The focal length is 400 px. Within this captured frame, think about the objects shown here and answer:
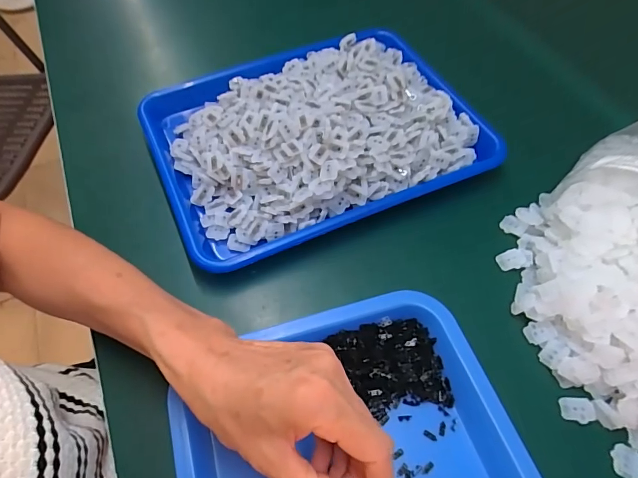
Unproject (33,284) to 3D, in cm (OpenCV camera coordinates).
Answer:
(-20.7, 3.3, 27.1)

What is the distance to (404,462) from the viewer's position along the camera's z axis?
0.293m

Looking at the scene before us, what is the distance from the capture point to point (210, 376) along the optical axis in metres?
0.220

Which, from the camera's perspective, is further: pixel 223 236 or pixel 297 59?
pixel 297 59

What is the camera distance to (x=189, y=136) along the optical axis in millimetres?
432

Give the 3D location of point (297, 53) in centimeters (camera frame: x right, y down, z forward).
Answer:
(-2.6, -21.9, 47.2)

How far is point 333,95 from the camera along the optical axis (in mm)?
409

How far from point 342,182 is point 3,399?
0.968 ft

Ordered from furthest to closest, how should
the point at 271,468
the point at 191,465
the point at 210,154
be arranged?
the point at 210,154, the point at 191,465, the point at 271,468

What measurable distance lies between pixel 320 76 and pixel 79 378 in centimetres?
39.8

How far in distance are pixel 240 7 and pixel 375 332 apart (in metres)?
1.178

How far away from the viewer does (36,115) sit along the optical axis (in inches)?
35.20

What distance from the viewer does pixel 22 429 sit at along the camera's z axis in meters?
0.202

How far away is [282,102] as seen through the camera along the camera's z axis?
1.339ft

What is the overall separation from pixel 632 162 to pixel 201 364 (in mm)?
361

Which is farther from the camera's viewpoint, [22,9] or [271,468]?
[22,9]

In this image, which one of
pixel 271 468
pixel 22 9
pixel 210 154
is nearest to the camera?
pixel 271 468

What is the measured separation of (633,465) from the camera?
0.994ft

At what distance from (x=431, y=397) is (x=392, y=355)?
0.040m

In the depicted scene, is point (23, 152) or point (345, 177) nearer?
point (345, 177)

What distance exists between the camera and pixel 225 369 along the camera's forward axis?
0.729 ft

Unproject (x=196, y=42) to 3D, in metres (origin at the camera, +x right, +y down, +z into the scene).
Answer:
(-0.440, -0.705, 1.397)

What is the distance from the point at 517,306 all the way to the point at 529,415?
141 mm
